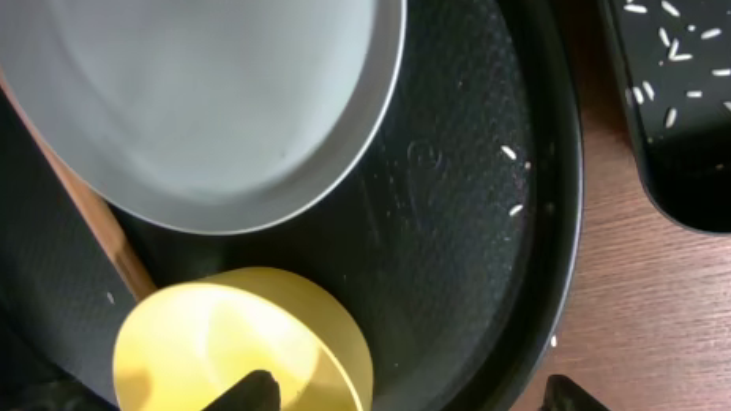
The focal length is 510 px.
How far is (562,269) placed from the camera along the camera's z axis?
0.188 m

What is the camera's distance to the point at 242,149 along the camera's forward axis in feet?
0.771

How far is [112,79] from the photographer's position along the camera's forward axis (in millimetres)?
245

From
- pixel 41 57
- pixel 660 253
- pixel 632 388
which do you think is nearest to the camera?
pixel 660 253

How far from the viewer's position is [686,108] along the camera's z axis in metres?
0.176

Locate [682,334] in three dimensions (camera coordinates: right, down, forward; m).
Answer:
(0.133, 0.054, 0.204)

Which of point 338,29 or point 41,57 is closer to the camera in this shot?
point 338,29

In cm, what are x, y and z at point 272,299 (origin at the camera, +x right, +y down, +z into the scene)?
(-3.6, 3.7, 20.5)

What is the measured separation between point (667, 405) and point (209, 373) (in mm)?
222

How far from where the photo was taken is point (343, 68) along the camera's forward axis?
20.9 cm

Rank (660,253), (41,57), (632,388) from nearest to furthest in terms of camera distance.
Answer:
(660,253)
(632,388)
(41,57)

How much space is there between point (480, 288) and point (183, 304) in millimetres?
133

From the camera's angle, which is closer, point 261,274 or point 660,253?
point 660,253

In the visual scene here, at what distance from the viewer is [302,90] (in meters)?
0.217

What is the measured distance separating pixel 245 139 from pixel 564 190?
0.451ft

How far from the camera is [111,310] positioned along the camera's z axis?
29.2 cm

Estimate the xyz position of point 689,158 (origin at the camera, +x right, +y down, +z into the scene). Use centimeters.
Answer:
(12.0, -1.7, 18.0)

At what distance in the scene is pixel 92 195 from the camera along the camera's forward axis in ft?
0.873

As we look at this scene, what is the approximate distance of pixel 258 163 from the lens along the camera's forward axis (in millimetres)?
235

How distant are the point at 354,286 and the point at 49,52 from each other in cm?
17.5

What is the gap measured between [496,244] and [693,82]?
9.4cm

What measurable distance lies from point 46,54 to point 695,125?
27.5 cm
